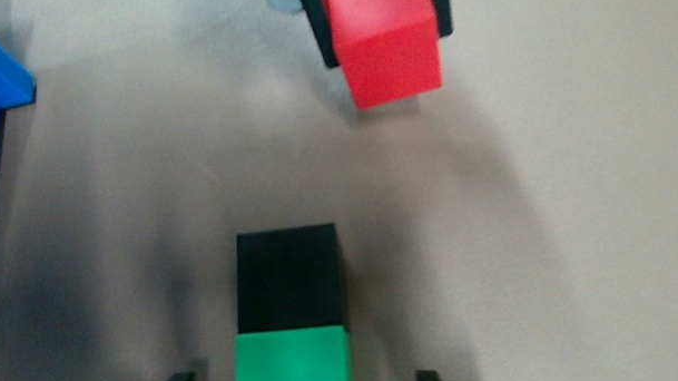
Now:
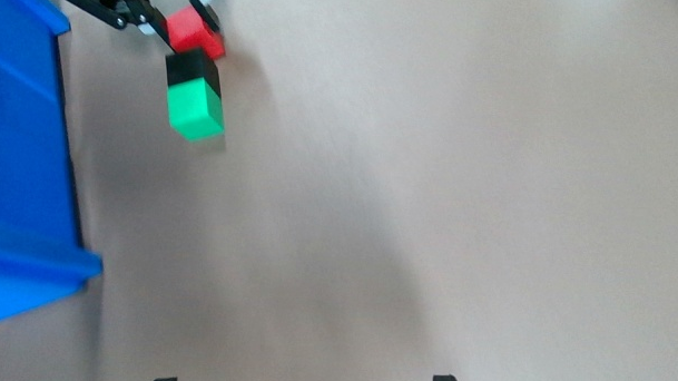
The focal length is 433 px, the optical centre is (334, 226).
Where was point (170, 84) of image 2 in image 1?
[246, 319]
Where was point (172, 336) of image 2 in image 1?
out of view
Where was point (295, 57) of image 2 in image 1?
[530, 259]
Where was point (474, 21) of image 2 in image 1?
out of view
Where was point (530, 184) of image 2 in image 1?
out of view
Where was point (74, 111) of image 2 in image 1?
[2, 286]
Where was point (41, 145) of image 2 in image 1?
out of view
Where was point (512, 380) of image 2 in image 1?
out of view
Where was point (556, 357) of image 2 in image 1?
out of view
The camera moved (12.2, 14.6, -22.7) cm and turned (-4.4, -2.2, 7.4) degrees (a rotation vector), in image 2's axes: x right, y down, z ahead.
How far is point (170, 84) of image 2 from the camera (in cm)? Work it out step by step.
In image 1: (246, 319)
Lens distortion: small
Corrected for the turn = (246, 319) rotated by (4.4, 2.2, -7.4) degrees = (275, 294)
Disparity in y = 294 - 84 = 210 px
Pixels from centre = 294 - 226 = 68 px
Depth = (focal length * move down - pixels from centre * move ahead) / disparity = (433 * 14.6 - 68 * (-22.7)) / 210 = (6321.8 - (-1543.6)) / 210 = 7865.4 / 210 = 37.5 cm
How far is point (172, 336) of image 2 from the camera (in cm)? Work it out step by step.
In image 1: out of view, so can't triangulate
Estimated depth: about 34.8 cm
